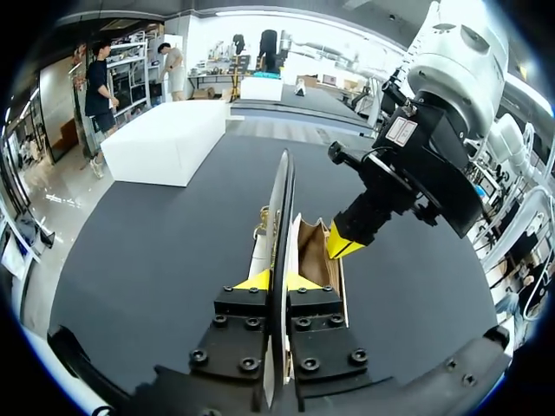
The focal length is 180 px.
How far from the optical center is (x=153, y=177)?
427 mm

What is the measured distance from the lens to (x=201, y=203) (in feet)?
1.367

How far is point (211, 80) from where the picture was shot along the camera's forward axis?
3899 millimetres

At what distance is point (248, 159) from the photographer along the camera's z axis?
1.901 ft

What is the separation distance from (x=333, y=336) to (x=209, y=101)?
79.0cm

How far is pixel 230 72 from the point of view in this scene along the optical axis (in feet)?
12.424

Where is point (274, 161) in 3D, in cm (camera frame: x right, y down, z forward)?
(-0.9, -14.6, 58.8)

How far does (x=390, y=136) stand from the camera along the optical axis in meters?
0.128

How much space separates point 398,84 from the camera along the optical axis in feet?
0.292

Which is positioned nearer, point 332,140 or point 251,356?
point 251,356

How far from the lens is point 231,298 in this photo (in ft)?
0.258

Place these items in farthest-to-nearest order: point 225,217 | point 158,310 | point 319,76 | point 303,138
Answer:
point 319,76 > point 303,138 > point 225,217 > point 158,310

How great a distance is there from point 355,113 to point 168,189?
1600 mm

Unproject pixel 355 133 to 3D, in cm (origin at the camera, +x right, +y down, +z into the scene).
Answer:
(55.1, -52.0, 114.5)

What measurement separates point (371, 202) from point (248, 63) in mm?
4923

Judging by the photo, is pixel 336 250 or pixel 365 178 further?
pixel 336 250

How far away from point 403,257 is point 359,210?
32.3 cm

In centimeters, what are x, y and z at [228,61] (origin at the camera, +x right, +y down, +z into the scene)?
(-127.9, -381.9, 357.8)

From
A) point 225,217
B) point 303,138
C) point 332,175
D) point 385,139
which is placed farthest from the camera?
point 303,138

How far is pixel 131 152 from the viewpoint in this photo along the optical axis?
371 mm

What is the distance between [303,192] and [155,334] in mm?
468

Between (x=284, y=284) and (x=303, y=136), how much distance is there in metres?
0.785

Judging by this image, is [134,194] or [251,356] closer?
[251,356]
